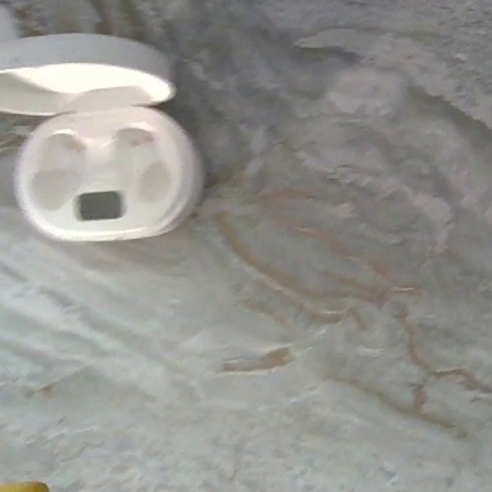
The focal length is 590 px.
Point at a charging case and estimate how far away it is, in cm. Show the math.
Pixel: (108, 171)
Opposite edges: (45, 36), (112, 239)
Span in pixels = √((112 - 45)² + (239 - 36)²) = 214 px
True span ≈ 6.0 cm
Distance = focal length · true span / span in pixels = 590 · 6.0 / 214 = 16.5 cm
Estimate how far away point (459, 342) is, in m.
0.18
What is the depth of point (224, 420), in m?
0.19
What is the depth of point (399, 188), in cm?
18.2
